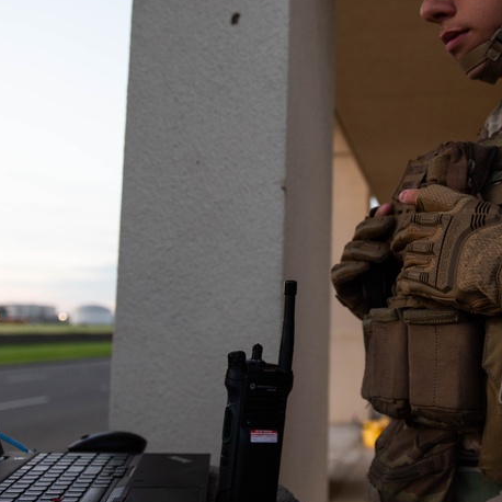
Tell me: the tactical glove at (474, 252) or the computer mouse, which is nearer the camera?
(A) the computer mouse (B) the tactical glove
B
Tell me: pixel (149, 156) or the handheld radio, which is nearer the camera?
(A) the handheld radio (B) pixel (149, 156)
A
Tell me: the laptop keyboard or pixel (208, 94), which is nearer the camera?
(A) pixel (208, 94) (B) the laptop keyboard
B
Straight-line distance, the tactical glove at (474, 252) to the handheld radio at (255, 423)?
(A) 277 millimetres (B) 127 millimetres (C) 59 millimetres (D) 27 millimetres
A
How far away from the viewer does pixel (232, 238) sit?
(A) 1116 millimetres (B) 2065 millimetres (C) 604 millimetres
A
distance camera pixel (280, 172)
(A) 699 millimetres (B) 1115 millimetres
B
